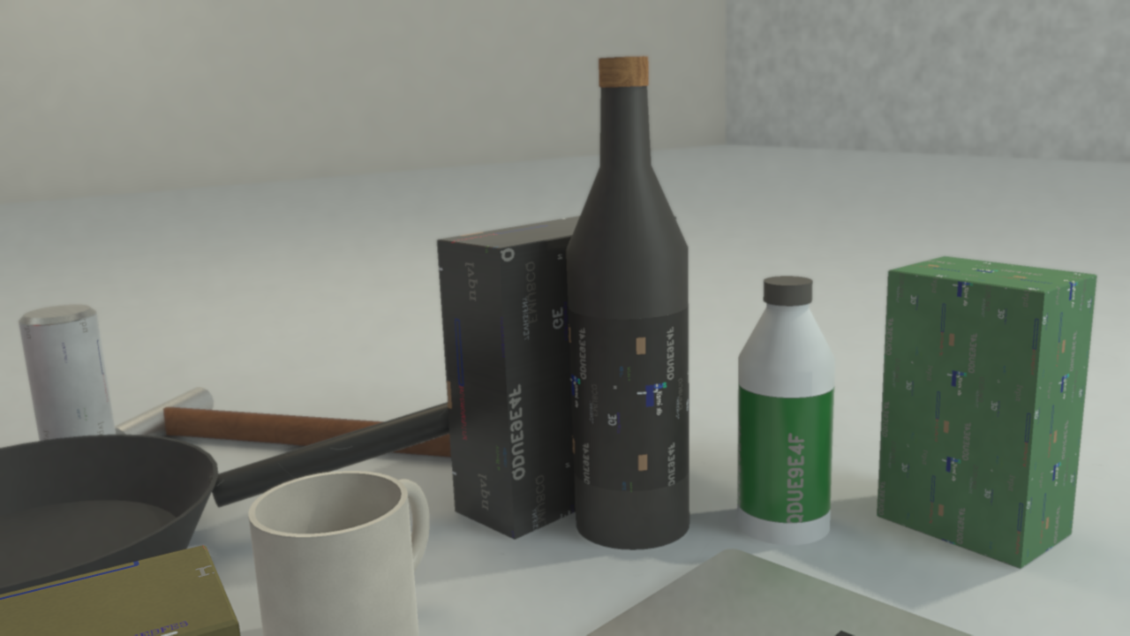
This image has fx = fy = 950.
Prompt: farther from camera: the spot at pixel column 973, row 104 or the bottle near column 785, row 420?
Response: The spot at pixel column 973, row 104, I'd say.

Prompt: farther from camera: the mug near column 342, row 564 or the box near column 984, row 403?
Response: The box, I'd say.

Prompt: farther from camera: the can near column 66, row 372 or the spot at pixel column 1065, row 203?
Response: The spot at pixel column 1065, row 203, I'd say.

Prompt: What depth would a depth sensor at the camera report for the spot at pixel column 803, row 539?
Response: About 59.8 cm.

Prompt: Could you work out the distance between the mug near column 342, row 564 and the can near column 66, row 372?
Response: Roughly 37.7 cm in a straight line.

Prompt: Could you check if the spot at pixel column 624, row 324 is closer to the camera than 100 cm? Return a boolean.
Response: True

Prompt: Between the bottle near column 785, row 420 and the box near column 984, row 403, what's the distance?
Response: I get 11.5 cm.

Prompt: Depth to the spot at pixel column 573, row 600, please.
Response: Around 54.4 cm.

